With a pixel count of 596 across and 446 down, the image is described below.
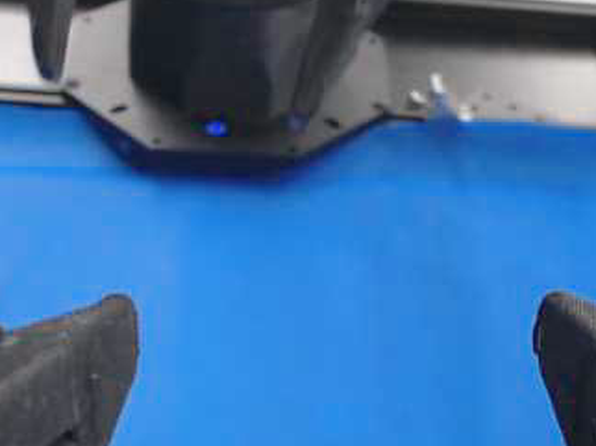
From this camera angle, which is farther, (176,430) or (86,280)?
(86,280)

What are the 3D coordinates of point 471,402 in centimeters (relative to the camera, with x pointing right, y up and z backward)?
(8.4, -8.7, -56.5)

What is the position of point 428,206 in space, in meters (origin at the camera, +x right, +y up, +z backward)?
(0.075, 0.010, -0.677)

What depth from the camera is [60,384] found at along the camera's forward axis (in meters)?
0.136

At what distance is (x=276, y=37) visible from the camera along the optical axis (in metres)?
0.663

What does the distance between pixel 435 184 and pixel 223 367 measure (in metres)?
0.192

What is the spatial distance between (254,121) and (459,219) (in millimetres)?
131

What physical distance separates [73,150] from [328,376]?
0.703ft

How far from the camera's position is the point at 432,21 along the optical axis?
84.4 cm

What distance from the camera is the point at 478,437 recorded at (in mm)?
549

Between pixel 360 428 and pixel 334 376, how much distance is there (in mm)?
34

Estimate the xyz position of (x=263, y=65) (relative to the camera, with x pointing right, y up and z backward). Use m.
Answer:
(-0.019, 0.089, -0.670)

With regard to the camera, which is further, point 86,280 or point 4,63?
point 4,63

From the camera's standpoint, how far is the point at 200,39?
660 millimetres

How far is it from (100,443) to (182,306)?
0.447 metres

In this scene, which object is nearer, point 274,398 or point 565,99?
point 274,398

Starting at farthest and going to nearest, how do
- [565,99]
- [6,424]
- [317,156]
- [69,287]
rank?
[565,99] → [317,156] → [69,287] → [6,424]

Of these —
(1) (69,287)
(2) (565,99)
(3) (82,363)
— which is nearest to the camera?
(3) (82,363)

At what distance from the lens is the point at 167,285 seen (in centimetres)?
60.9

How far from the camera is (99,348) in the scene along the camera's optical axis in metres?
0.149

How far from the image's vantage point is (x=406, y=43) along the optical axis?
2.696 ft

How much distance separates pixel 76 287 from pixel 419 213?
19.8 centimetres

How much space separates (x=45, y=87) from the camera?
70.9 cm
